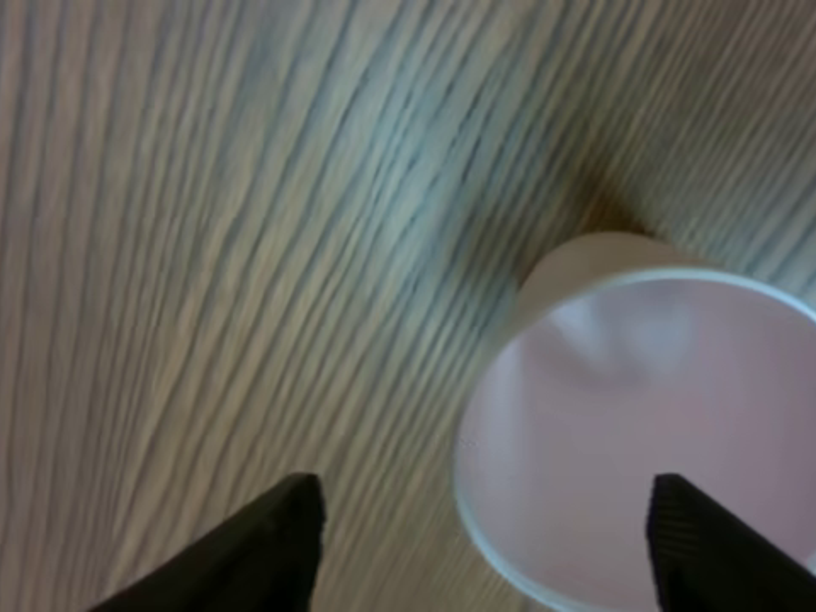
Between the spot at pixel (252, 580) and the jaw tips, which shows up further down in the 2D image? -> the spot at pixel (252, 580)
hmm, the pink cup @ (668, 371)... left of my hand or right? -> right
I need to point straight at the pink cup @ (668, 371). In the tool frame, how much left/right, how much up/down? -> right: 2.4 inches / down: 0.8 inches
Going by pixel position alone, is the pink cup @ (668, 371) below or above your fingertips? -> above
